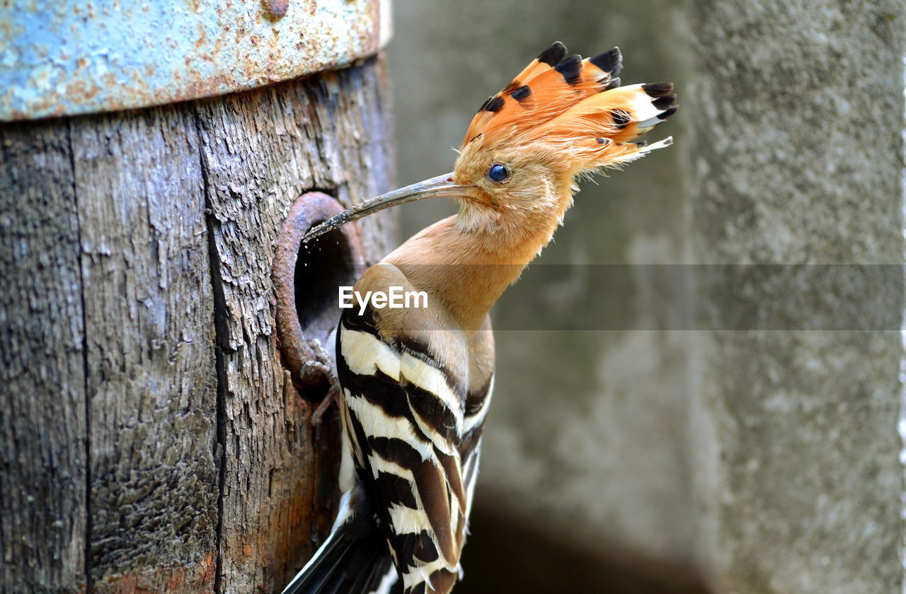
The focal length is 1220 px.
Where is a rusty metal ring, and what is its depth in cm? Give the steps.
Pixel: (287, 281)
Opposite edges: (301, 382), (320, 192)
Apparent span = sqrt((320 - 301)^2 + (382 - 192)^2) = 191 px
Physical span: about 5.6 cm
Depth = focal length * physical span / apparent span = 1220 * 5.6 / 191 = 35.8 cm
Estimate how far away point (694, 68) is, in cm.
45.6
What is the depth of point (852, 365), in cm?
45.8
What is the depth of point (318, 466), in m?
0.362
